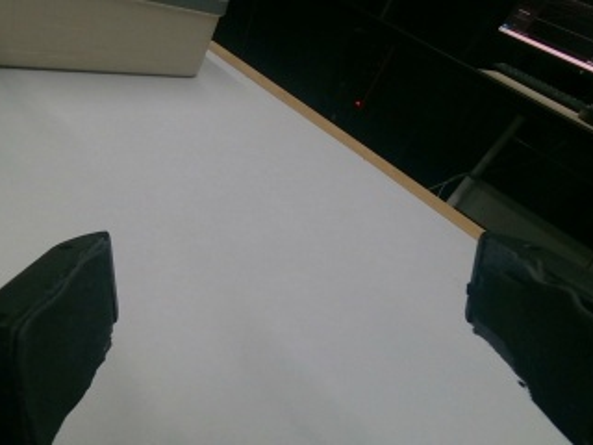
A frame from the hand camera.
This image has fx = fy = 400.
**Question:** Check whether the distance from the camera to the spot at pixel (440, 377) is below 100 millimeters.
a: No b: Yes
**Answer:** a

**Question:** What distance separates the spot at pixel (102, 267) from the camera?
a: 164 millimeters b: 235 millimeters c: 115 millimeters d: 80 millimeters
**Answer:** d

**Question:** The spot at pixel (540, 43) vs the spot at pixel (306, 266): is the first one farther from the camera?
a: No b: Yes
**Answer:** b

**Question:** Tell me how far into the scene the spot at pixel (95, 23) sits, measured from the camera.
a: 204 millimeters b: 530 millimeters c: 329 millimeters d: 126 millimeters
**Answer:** c

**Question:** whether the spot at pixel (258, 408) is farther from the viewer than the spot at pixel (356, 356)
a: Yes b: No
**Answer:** b

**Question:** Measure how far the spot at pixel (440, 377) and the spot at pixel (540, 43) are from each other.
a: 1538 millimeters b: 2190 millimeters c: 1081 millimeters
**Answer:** a

